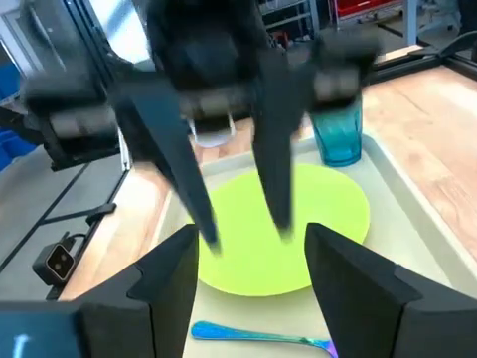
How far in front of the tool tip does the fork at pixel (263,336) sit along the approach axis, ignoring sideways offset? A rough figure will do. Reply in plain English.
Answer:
The along-axis distance from the fingertips to the fork at pixel (263,336) works out to 6in.
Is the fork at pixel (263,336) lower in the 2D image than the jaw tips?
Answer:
Yes.
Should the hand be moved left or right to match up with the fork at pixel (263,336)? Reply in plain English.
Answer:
To grasp the fork at pixel (263,336), the jaws have to slide right.
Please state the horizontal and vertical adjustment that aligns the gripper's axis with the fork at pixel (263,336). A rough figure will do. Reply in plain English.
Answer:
The sideways and vertical offset from the gripper's axis to the fork at pixel (263,336) is 1in to the right and 8in down.
